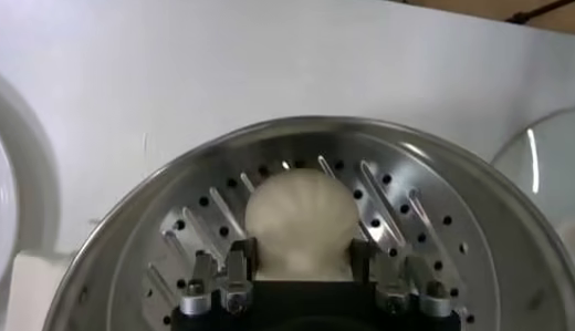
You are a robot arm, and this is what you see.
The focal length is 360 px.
Need depth of the spot at x=13, y=327 from the camera. Use cm. 19.3 centimetres
Camera-to-spot at x=192, y=313 range in cm? 14.1 centimetres
Say which is more distant from the camera: the spot at x=158, y=262 or the spot at x=3, y=256. the spot at x=3, y=256
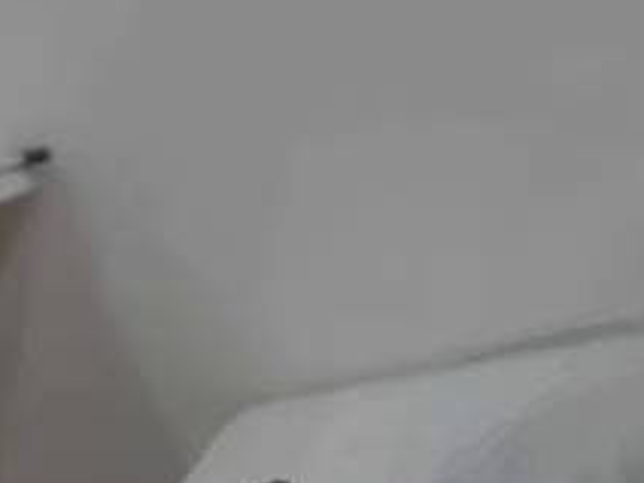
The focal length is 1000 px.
Need depth of the spot at x=244, y=414 from the camera. Use cm. 73.2 centimetres
Camera-to-spot at x=384, y=396 range in cm? 68.0 centimetres
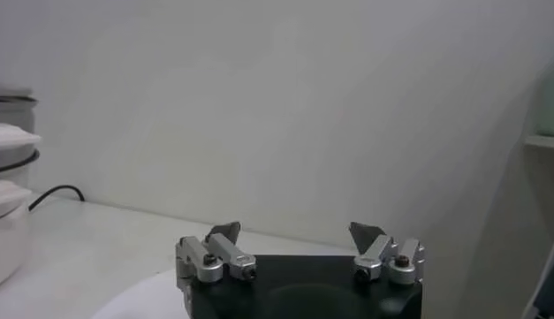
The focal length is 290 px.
Need depth of the spot at x=84, y=16 from the camera. Use cm. 57.8 centimetres
Camera-to-spot at x=276, y=293 range in cm? 13.3 centimetres
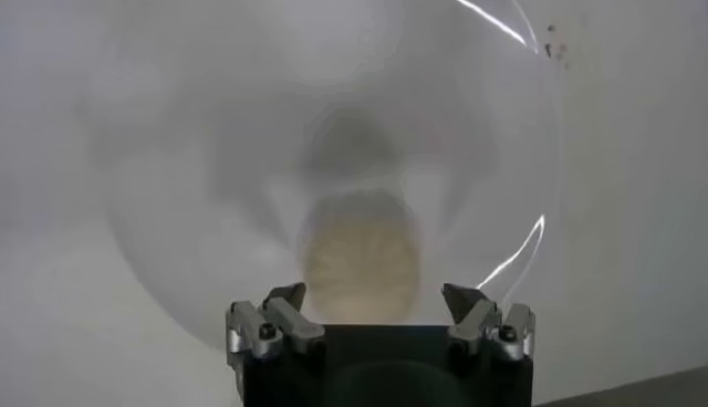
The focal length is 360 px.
Need depth of the spot at x=690, y=54 from the camera. Use cm. 29.8 centimetres
Camera-to-spot at x=689, y=336 range in cm? 31.5 centimetres
